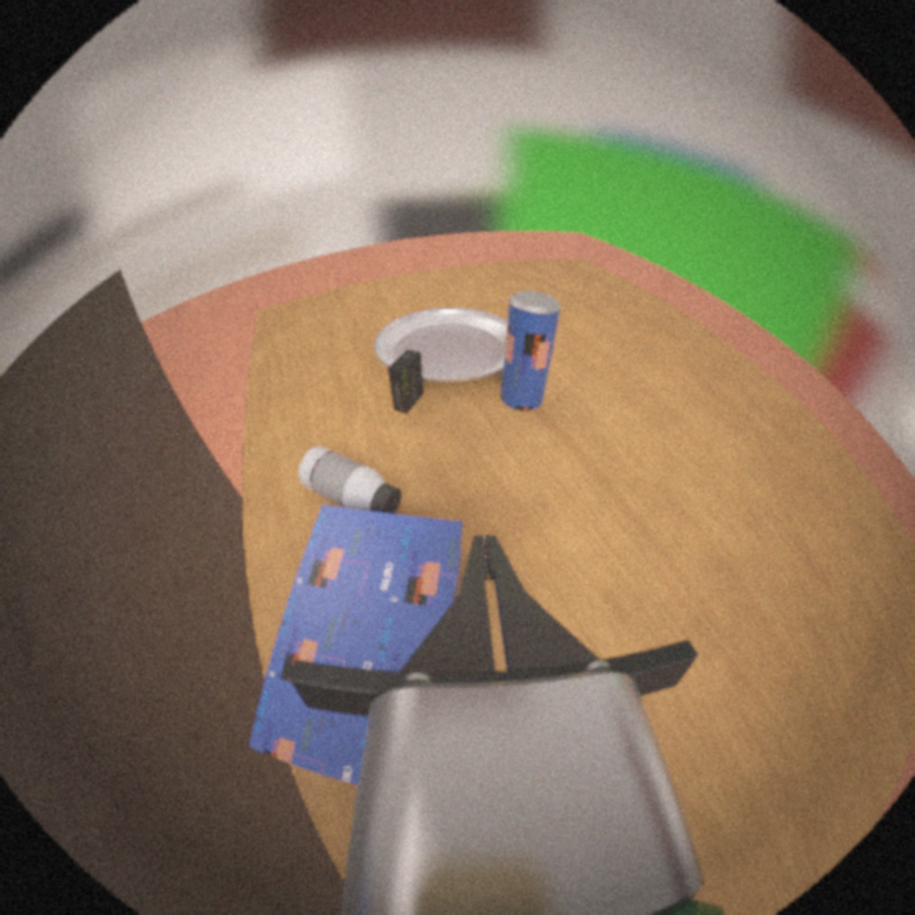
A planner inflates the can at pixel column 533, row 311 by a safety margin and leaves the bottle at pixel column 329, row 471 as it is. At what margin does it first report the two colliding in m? Roughly 0.175 m.
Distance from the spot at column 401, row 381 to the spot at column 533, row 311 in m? Roughly 0.157 m.
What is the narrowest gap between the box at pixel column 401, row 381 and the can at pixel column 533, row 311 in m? Roughly 0.094 m.
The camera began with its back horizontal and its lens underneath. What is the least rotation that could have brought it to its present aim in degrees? Roughly 42 deg.
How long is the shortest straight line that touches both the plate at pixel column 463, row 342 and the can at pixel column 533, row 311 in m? Roughly 0.016 m.
